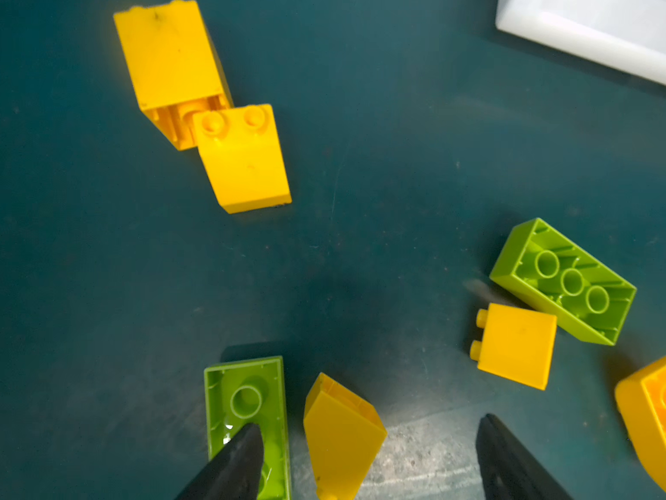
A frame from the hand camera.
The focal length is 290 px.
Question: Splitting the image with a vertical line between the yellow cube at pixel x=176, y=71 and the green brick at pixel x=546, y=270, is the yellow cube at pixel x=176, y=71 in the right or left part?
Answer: Left

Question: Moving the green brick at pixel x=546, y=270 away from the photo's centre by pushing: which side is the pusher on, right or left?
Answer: Left

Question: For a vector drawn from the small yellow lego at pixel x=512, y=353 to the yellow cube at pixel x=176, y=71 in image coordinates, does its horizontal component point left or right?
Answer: Left

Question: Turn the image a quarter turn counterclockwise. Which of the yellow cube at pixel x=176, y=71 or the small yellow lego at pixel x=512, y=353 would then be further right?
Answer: The small yellow lego

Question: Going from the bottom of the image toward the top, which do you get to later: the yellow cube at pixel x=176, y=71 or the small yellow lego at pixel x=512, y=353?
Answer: The yellow cube

